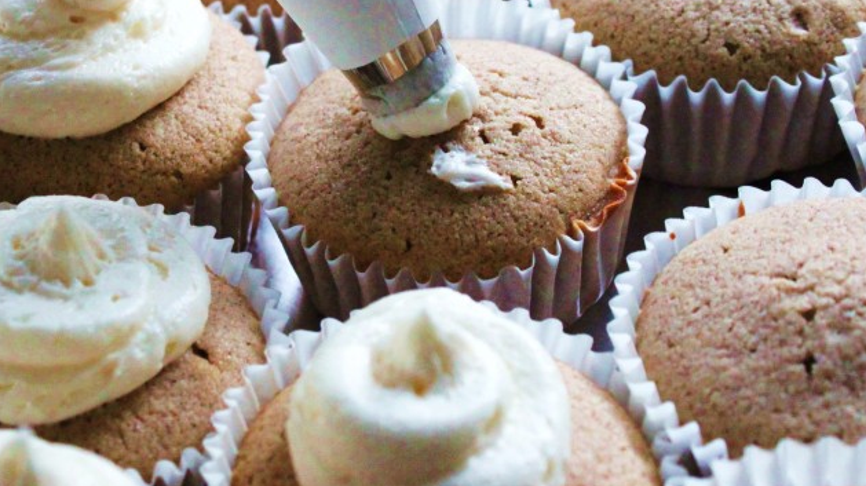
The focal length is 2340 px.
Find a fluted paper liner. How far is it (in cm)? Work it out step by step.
Pixel: (307, 347)
Endpoints: (205, 444), (654, 402)
Span in pixels = √((654 − 205)² + (444 − 402)²) = 451 px
Physical span ≈ 7.3 cm
Depth = focal length × physical span / span in pixels = 2340 × 7.3 / 451 = 37.9 cm
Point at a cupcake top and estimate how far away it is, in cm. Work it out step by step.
Pixel: (442, 185)
Endpoints: (278, 193), (625, 142)
Span in pixels = √((625 − 278)² + (193 − 142)²) = 351 px
Physical span ≈ 6.2 cm
Depth = focal length × physical span / span in pixels = 2340 × 6.2 / 351 = 41.3 cm
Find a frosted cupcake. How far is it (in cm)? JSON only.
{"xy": [77, 75], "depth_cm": 41.7}
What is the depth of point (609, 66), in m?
0.438
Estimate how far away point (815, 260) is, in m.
0.384
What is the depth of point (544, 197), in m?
0.412
